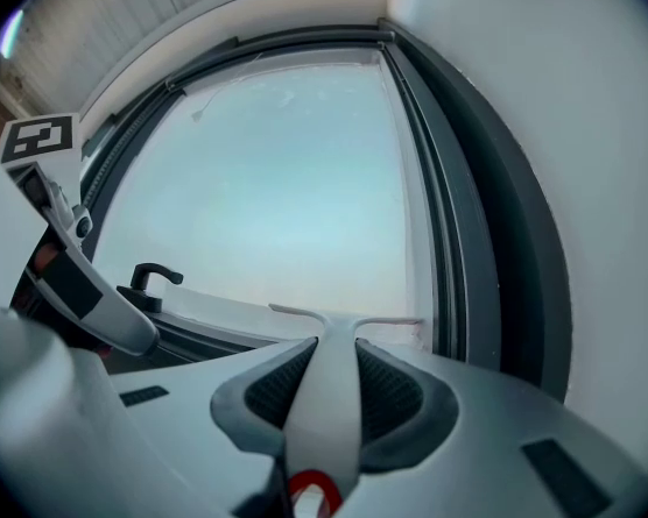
> Estimate the camera's range to the spot at pixel (344,90).
32.0cm
> What is the distance between the camera and the spot at pixel (304,236)?
20.3cm
> Between the spot at pixel (273,224) and the spot at pixel (287,136), which is nearer the lens?
the spot at pixel (273,224)
> what is distance of the spot at pixel (287,192) to the camera
24.8cm
> Find the distance between the spot at pixel (363,269) and the camera.
18.4cm
> Let me know the depth of the spot at pixel (185,199).
23.8cm
